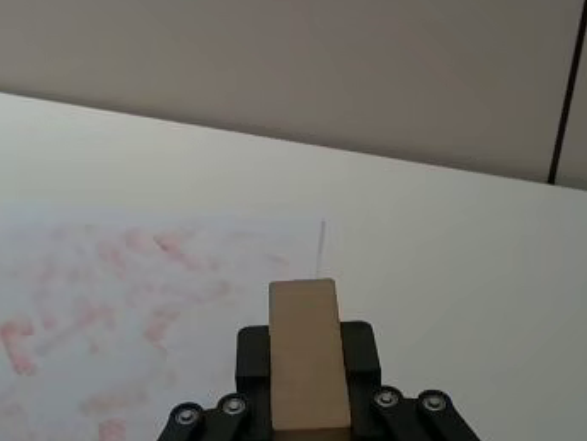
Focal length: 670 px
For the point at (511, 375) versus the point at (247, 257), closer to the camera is the point at (511, 375).
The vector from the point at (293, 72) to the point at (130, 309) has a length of 23.3 cm.
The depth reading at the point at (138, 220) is 40.2 cm.
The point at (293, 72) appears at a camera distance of 49.2 cm.
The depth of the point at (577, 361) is 31.4 cm.
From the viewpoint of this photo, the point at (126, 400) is 29.0 cm away.
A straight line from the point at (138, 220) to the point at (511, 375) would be 22.5 cm long.
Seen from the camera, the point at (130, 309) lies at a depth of 33.7 cm.
